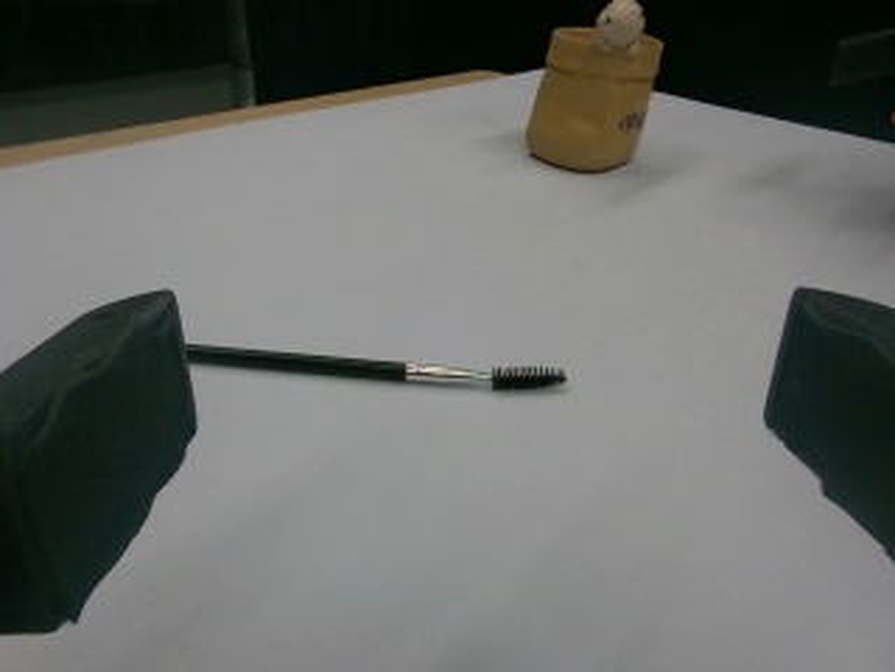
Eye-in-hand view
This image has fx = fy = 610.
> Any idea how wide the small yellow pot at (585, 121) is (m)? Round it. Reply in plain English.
The real width of the small yellow pot at (585, 121) is roughly 0.07 metres.
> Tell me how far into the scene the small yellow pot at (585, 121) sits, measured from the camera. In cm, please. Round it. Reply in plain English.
Seen from the camera, the small yellow pot at (585, 121) lies at a depth of 39 centimetres.
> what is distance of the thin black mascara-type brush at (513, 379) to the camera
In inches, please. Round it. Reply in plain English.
The distance from the camera to the thin black mascara-type brush at (513, 379) is 8 inches.
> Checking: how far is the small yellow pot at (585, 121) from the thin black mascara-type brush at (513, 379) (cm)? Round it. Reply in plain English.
Taking depth into account, the small yellow pot at (585, 121) and the thin black mascara-type brush at (513, 379) are 24 centimetres apart.
